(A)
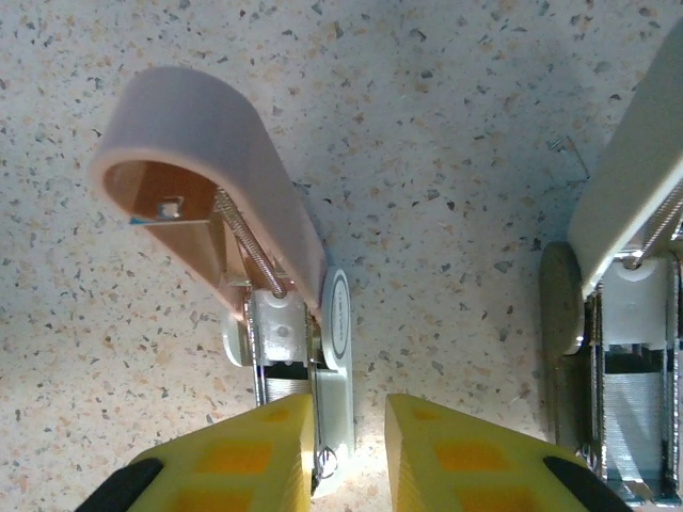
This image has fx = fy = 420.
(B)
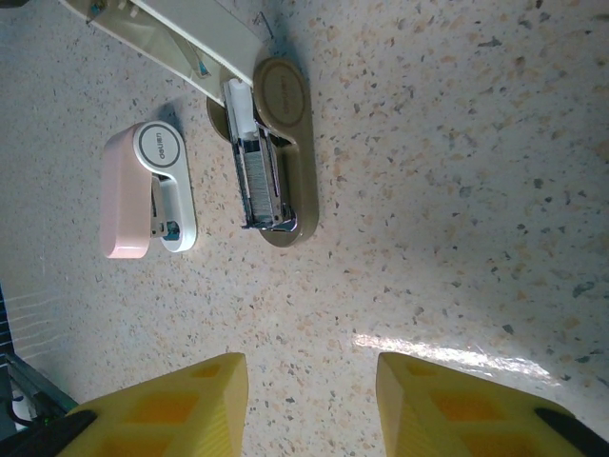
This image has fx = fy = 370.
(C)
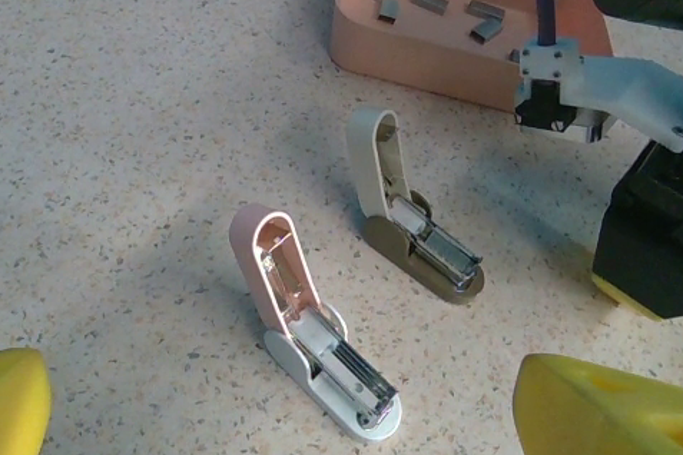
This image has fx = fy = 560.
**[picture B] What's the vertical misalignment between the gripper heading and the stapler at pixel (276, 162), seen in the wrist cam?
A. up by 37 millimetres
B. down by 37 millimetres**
A. up by 37 millimetres

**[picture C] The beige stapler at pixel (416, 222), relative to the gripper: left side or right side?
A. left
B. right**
B. right

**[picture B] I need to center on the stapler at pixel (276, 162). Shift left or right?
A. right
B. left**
B. left

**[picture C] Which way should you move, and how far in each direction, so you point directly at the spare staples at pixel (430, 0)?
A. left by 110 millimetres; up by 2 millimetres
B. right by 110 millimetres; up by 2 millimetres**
B. right by 110 millimetres; up by 2 millimetres

